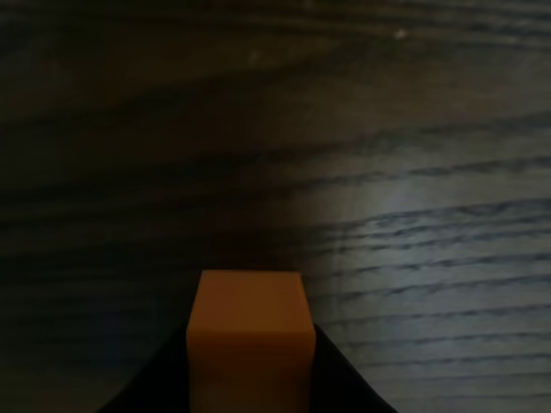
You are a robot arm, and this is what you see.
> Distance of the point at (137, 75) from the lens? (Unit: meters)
0.082 m
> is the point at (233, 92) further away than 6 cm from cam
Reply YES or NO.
YES
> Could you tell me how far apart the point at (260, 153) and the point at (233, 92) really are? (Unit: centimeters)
1.5 cm
